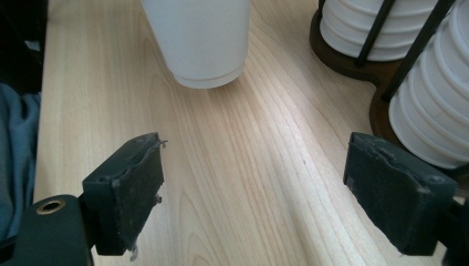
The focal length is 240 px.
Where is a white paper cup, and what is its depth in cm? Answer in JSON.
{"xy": [200, 27], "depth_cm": 14.8}
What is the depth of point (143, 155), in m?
0.08
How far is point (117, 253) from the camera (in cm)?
6.7
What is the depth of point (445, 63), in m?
0.12
